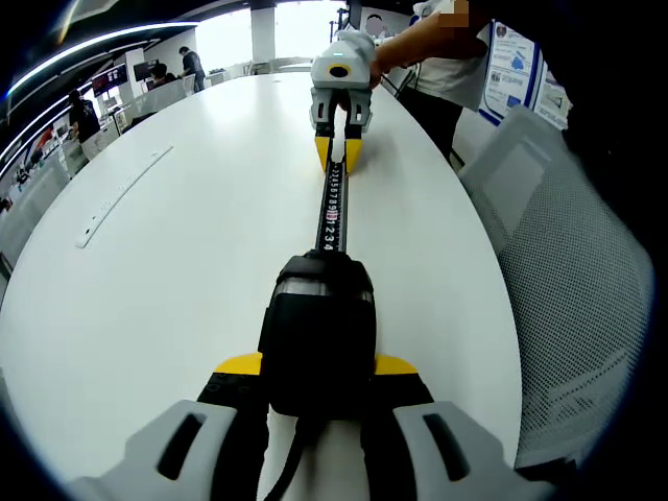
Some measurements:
Q: the surface at (349, 430) or the surface at (170, 330) nearer to camera
Reply in plain English.
A: The surface at (349, 430) is closer to the camera.
Q: What's the depth of the surface at (379, 179) in this frame? Roughly is fine. Reply in plain English.
A: It's 11 inches away.
Q: Which is closer to where the photo was taken from, the surface at (224, 76) or the surface at (173, 163)? Reply in plain English.
A: Looks like the surface at (173, 163).
Q: What's the depth of the surface at (314, 220) in this frame? Roughly is fine. Reply in plain English.
A: It's 9 inches away.
Q: how far the surface at (170, 330) from the surface at (173, 163)
Roughly is fine. Reply in plain English.
A: They're about 12 inches apart.
